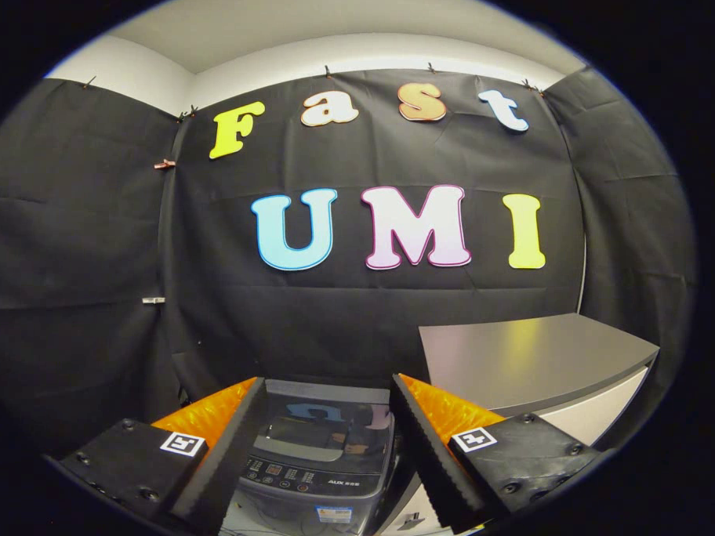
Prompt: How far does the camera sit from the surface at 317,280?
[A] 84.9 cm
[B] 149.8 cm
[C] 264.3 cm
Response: A

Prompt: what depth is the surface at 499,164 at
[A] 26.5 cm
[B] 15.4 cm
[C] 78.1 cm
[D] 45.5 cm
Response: C

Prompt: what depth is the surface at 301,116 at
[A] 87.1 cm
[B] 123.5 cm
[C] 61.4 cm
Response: A

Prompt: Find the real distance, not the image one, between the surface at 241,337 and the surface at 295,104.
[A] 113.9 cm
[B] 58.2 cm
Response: A

